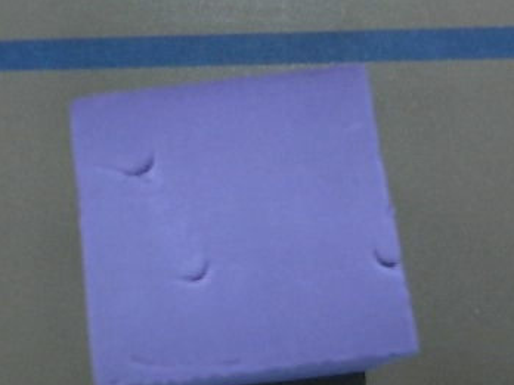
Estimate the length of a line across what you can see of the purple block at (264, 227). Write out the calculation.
True span ≈ 5.9 cm
Endpoints: (83, 249), (392, 213)
Span in the image = √((392 − 83)² + (249 − 213)²) = 311 px
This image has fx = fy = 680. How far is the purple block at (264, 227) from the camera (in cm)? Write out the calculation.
Depth = focal length × true span ÷ span in the image = 680 × 5.9 ÷ 311 = 12.9 cm
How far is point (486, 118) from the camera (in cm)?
19.5
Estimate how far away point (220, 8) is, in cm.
20.4
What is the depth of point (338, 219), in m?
0.13
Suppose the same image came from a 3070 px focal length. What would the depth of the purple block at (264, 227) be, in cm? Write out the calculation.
Depth = focal length × true span ÷ span in the image = 3070 × 5.9 ÷ 311 = 58.2 cm
